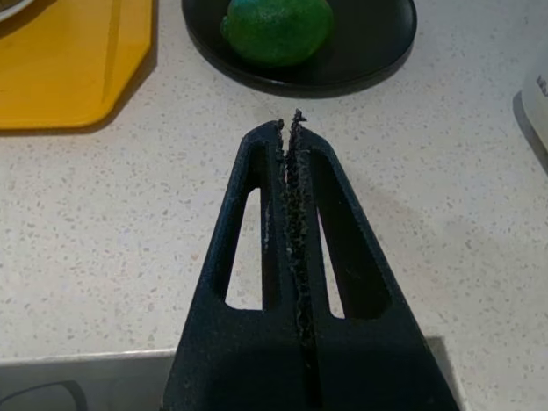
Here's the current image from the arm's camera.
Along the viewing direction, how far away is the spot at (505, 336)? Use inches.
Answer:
~14.0 inches
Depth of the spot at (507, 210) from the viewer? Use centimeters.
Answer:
~40.8 centimeters
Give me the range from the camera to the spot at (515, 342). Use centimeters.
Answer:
~35.5 centimeters
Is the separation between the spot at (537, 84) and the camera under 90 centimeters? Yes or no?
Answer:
yes
